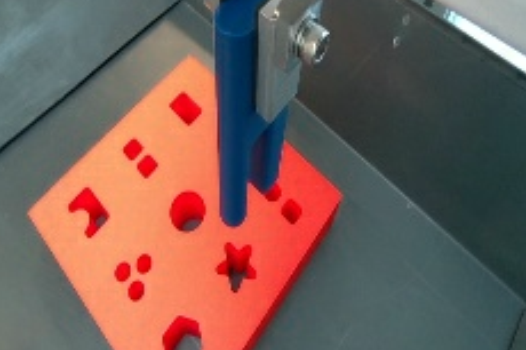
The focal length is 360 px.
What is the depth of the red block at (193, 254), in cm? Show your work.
Physical span ~ 23.1 cm
Edges: (89, 150), (264, 325)
Span in the image = sqrt((264 - 89)**2 + (325 - 150)**2) = 247 px
Distance from the camera = focal length * physical span / span in the image = 360 * 23.1 / 247 = 33.7 cm
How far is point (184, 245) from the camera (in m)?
0.34
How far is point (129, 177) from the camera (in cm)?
37.7
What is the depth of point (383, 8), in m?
0.37
